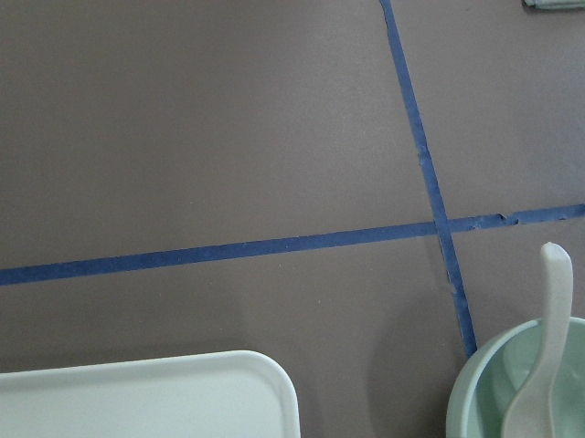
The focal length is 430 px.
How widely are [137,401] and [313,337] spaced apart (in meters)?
0.110

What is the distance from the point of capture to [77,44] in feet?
0.983

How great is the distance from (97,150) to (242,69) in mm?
117

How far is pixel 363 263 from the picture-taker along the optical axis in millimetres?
286

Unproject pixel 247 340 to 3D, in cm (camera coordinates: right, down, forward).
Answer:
(-2.8, 7.4, 26.3)

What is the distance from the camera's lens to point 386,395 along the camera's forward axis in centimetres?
26.6

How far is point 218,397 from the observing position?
0.824 ft

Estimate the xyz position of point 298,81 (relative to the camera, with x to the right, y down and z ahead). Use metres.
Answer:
(0.004, -0.104, 0.316)

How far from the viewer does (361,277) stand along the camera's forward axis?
284 millimetres

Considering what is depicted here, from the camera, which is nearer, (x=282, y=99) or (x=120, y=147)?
(x=120, y=147)

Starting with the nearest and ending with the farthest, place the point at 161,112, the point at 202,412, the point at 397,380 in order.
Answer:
1. the point at 202,412
2. the point at 397,380
3. the point at 161,112

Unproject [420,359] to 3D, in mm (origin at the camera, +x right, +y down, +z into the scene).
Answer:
(82, 90, 275)

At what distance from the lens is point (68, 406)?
0.240m

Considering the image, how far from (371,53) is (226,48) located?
0.367ft

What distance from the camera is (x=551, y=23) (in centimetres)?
36.5

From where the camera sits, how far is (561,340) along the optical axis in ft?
0.758

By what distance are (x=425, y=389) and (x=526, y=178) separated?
0.572 ft

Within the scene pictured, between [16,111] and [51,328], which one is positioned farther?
[16,111]

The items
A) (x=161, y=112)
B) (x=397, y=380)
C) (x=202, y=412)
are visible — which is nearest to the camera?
(x=202, y=412)

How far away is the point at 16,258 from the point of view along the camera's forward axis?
25.8cm

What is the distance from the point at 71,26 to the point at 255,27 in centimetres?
13.1

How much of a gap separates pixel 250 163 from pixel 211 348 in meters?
0.124

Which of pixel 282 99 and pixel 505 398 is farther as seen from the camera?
pixel 282 99
